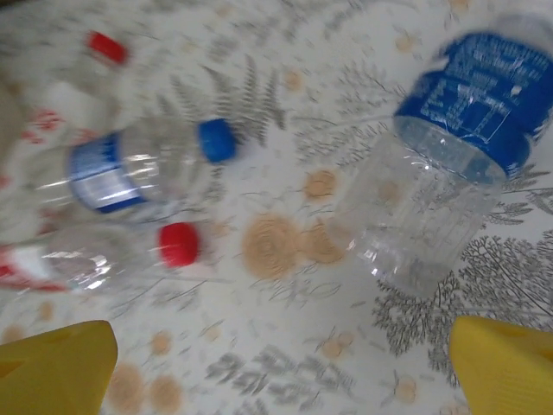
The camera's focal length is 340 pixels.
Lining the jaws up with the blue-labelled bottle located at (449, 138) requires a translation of 3.0 in to the right and 1.4 in up.
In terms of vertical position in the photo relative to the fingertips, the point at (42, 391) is further down.
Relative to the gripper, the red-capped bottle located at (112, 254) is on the left.
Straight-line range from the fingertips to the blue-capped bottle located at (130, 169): 7.1 in.
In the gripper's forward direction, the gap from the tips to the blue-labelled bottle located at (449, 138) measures 3.1 in.
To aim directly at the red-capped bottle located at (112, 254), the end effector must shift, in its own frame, down.
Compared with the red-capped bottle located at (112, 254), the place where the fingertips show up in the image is lower.
